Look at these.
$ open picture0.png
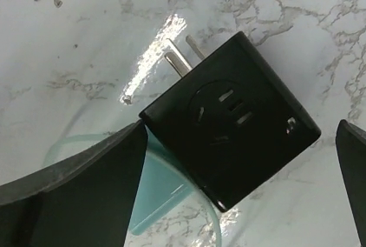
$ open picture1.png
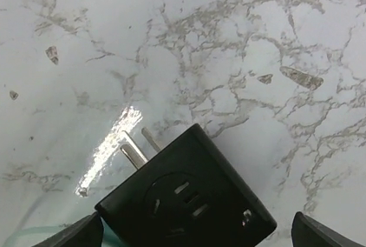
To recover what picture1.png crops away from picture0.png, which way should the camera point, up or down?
Down
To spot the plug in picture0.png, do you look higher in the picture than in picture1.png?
Yes
